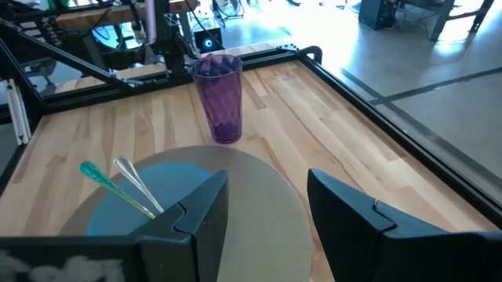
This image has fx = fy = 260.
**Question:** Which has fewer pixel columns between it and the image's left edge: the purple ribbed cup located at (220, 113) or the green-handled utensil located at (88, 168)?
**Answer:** the green-handled utensil

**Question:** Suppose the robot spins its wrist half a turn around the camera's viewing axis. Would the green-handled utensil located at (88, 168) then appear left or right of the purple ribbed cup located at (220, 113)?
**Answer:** right

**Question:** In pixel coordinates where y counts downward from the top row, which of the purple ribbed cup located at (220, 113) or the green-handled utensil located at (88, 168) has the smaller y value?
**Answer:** the purple ribbed cup

